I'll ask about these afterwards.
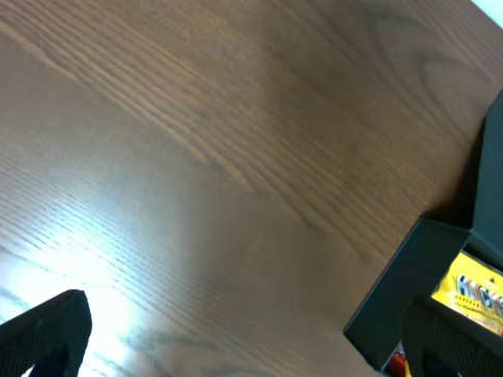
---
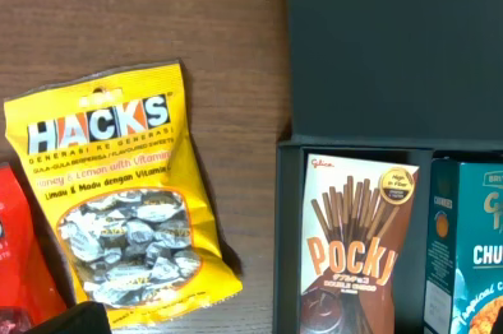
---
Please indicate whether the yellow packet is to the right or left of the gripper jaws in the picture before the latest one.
right

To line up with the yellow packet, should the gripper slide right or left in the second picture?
left

